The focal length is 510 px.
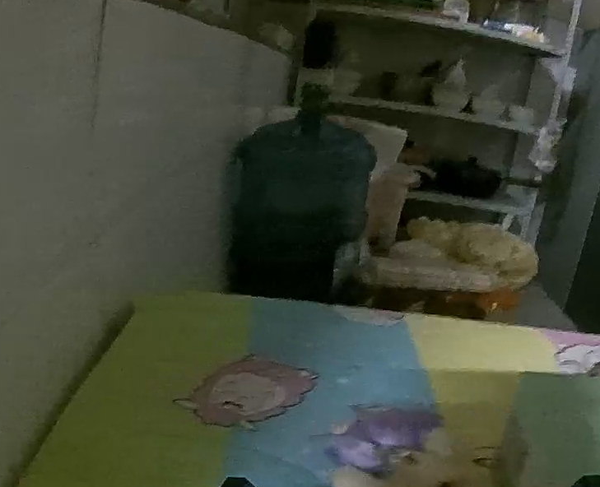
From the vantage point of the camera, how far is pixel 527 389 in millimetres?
221

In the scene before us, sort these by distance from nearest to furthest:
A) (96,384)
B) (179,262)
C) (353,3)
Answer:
1. (96,384)
2. (179,262)
3. (353,3)

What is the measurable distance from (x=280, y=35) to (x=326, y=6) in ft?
1.500

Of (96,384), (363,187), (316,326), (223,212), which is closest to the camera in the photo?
(96,384)

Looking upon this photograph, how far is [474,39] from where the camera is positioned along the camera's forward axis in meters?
1.933

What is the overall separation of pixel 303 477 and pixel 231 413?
0.069 m

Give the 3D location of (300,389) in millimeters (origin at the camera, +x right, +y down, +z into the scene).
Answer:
(-1, 95, 324)

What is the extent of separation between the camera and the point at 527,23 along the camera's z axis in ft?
6.293

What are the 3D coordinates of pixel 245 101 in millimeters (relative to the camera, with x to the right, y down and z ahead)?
(-116, -282, 973)

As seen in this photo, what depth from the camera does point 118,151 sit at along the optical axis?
1.328 feet

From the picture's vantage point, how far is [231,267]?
1019 millimetres

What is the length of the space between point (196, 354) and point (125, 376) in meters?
0.056

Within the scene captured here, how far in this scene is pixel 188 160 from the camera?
632 millimetres

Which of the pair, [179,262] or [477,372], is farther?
[179,262]

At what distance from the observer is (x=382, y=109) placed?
6.761ft

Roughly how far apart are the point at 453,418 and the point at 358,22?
77.69 inches

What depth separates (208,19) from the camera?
1.990 feet

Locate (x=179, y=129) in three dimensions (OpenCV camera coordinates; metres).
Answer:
(-0.144, -0.135, 0.571)

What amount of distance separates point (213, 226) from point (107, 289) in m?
0.417

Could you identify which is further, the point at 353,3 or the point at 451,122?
the point at 451,122

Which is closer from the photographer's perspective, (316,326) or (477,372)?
(477,372)

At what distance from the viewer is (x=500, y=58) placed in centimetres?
199.8

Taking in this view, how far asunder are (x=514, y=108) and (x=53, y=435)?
1993 mm
